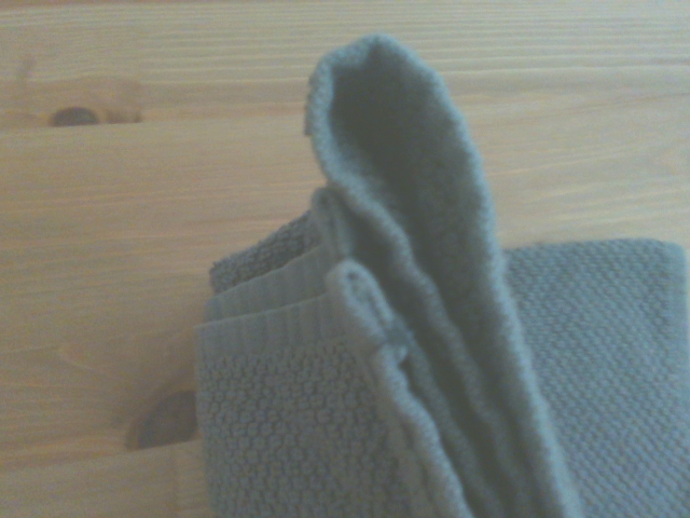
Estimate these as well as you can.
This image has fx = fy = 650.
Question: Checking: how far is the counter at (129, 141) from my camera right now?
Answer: 28.8 cm

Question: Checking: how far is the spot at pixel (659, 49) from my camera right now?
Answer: 36.0 cm

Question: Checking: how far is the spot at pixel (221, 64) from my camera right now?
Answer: 30.4 cm

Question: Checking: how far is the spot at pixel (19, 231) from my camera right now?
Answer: 26.7 cm

